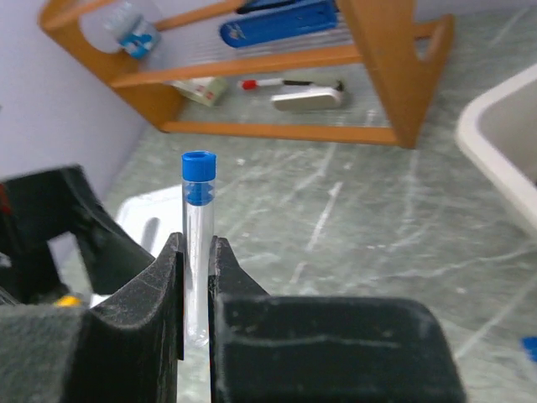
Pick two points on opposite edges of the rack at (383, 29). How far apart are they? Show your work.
Actual size ≈ 53.0 cm
Edges: (94, 73), (440, 73)
Size in the image = 440 - 94 = 346 px
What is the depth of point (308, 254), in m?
0.445
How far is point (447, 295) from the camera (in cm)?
34.0
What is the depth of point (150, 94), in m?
0.715
